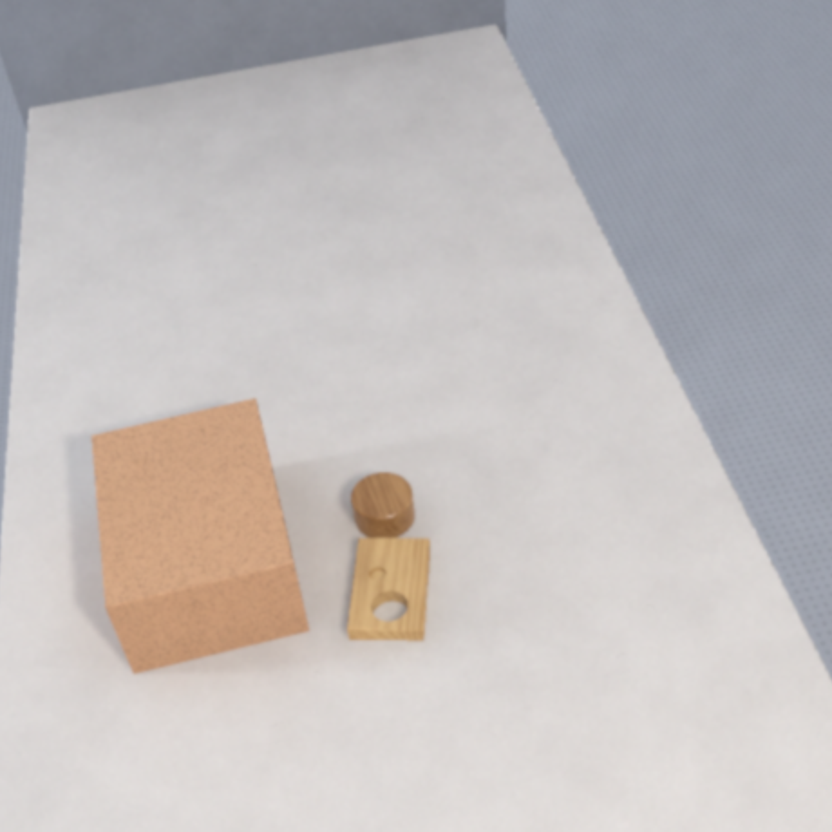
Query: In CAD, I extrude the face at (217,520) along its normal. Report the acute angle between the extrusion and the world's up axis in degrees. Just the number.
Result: 0
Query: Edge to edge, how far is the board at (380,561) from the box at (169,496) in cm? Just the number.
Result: 2.7
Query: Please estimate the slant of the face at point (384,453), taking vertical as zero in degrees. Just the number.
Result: 90
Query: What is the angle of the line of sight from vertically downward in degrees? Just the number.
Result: 45
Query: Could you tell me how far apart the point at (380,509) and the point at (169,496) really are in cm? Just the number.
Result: 14.7
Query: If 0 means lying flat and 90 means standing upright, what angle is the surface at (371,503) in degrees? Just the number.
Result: 0
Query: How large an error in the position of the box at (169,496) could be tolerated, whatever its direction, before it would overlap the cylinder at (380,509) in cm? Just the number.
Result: 4.8
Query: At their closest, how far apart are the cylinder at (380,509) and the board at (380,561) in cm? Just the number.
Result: 0.7
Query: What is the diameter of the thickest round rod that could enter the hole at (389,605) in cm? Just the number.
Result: 2.5
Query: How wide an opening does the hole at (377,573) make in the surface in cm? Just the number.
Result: 1.2
